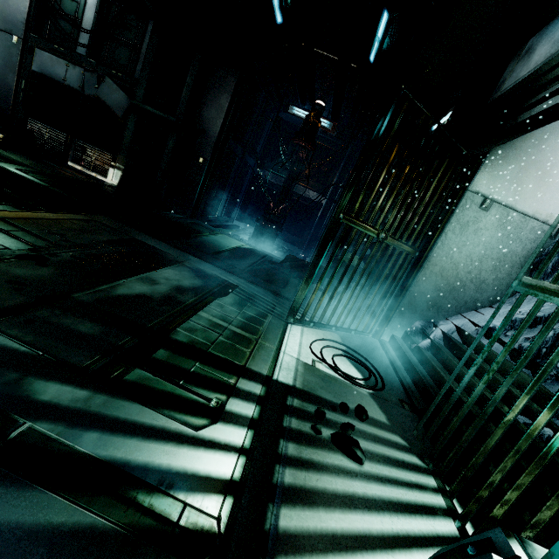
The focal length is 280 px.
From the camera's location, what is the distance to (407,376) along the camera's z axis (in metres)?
3.51

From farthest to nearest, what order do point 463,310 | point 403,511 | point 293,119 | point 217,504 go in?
1. point 293,119
2. point 463,310
3. point 403,511
4. point 217,504

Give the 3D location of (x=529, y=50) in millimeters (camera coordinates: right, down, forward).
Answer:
(2926, -2680, 3268)

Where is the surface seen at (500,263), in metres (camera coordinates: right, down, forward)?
(3.27, -0.24, 4.14)

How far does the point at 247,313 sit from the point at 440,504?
2.39 metres

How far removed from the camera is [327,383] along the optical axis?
105 inches

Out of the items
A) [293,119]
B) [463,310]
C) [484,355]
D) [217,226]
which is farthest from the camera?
[293,119]

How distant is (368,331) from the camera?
4387mm

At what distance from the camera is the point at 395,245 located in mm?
3873

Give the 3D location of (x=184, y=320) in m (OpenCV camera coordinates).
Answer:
(-0.88, 0.39, 2.61)

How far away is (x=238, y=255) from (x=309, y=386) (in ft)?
13.3

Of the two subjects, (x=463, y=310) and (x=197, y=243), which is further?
(x=197, y=243)

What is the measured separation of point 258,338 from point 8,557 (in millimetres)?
2161

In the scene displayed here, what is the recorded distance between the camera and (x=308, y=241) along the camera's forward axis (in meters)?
11.5

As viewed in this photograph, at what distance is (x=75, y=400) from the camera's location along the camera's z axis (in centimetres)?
145

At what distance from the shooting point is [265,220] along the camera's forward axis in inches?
350

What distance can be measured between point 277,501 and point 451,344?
332 centimetres

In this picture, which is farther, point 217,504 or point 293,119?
point 293,119

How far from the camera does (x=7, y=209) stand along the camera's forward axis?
3.54 m

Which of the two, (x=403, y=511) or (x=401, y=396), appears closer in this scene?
(x=403, y=511)

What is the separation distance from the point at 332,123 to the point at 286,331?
9.02 metres

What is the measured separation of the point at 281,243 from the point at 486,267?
818cm

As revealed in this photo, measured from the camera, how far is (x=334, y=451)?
6.15 ft
